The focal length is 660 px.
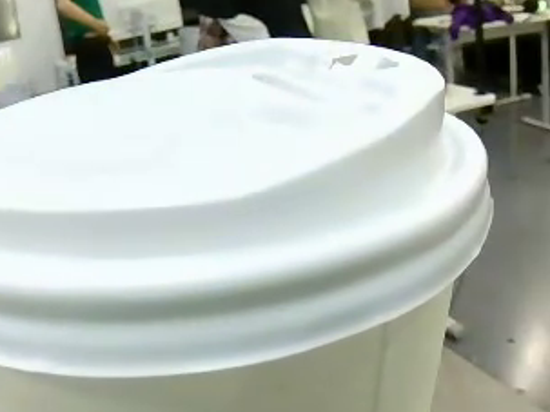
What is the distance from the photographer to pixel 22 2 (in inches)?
227.15

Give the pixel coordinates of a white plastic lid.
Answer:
(191,204)

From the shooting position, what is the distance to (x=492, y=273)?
276.1 centimetres

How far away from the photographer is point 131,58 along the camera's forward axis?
196.63 inches

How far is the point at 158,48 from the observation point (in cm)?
509.1

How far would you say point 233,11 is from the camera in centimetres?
293.0

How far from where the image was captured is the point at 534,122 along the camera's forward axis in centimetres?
470.4

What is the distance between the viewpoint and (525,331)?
2.336 metres
